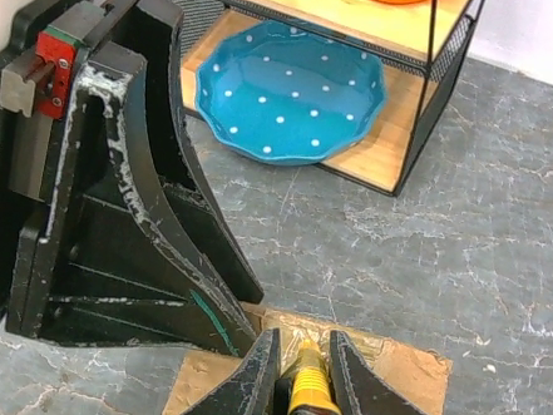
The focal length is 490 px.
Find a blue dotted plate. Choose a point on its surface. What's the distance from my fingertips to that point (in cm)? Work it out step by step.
Where the fingertips would meet: at (304, 341), depth ~ 14.9 cm
Blue dotted plate: at (286, 95), depth ~ 51.6 cm
Ahead = object depth - fingertip depth = 51.6 - 14.9 = 36.7 cm
Right of the fingertips ~ -2.4 cm
Down from the fingertips ~ -20.8 cm
Total distance = sqrt(ahead**2 + right**2 + down**2) = sqrt(36.7**2 + (-2.4)**2 + (-20.8)**2) = 42.3 cm
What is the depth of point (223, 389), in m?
0.098
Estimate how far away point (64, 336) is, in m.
0.167
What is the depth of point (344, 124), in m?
0.498
